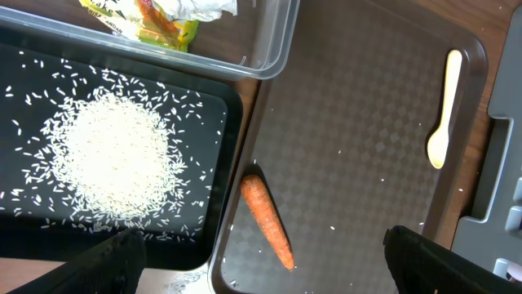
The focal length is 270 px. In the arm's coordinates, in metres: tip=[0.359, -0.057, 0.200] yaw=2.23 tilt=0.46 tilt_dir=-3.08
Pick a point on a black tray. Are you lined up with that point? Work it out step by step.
Black tray: pixel (29, 242)
Going straight down, the gripper lands at: (211, 162)
Offset right in the image ≈ -0.170 m
Offset up in the image ≈ -0.069 m
Image right, in the arm's axes = (cos(yaw), sin(yaw)) = (cos(2.23), sin(2.23)) = (-0.612, 0.790)
Image up, in the arm's axes = (-sin(yaw), cos(yaw)) = (-0.790, -0.612)
Move = offset right × image right + offset up × image up = -0.170 × (-0.612, 0.790) + (-0.069) × (-0.790, -0.612) = (0.159, -0.092) m
Goal = tip + move = (0.359, -0.057) + (0.159, -0.092) = (0.518, -0.149) m
Distance to move = √(0.159² + (-0.092)²) = 0.184 m
Lined up (within 0.02 m)? 0.184 ≥ 0.02, so no
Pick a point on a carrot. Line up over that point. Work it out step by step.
Carrot: pixel (254, 192)
Going straight down, the gripper lands at: (211, 162)
Offset right in the image ≈ 0.045 m
Offset up in the image ≈ -0.031 m
Image right, in the arm's axes = (cos(yaw), sin(yaw)) = (cos(2.23), sin(2.23)) = (-0.612, 0.790)
Image up, in the arm's axes = (-sin(yaw), cos(yaw)) = (-0.790, -0.612)
Move = offset right × image right + offset up × image up = 0.045 × (-0.612, 0.790) + (-0.031) × (-0.790, -0.612) = (-0.003, 0.055) m
Goal = tip + move = (0.359, -0.057) + (-0.003, 0.055) = (0.356, -0.002) m
Distance to move = √((-0.003)² + 0.055²) = 0.055 m
Lined up already (within 0.02 m)? 0.055 ≥ 0.02, so no
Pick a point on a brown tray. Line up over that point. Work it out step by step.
Brown tray: pixel (347, 111)
Going straight down, the gripper lands at: (211, 162)
Offset right in the image ≈ 0.165 m
Offset up in the image ≈ 0.059 m
Image right, in the arm's axes = (cos(yaw), sin(yaw)) = (cos(2.23), sin(2.23)) = (-0.612, 0.790)
Image up, in the arm's axes = (-sin(yaw), cos(yaw)) = (-0.790, -0.612)
Move = offset right × image right + offset up × image up = 0.165 × (-0.612, 0.790) + 0.059 × (-0.790, -0.612) = (-0.148, 0.094) m
Goal = tip + move = (0.359, -0.057) + (-0.148, 0.094) = (0.211, 0.037) m
Distance to move = √((-0.148)² + 0.094²) = 0.175 m
Lined up already (within 0.02 m)? 0.175 ≥ 0.02, so no
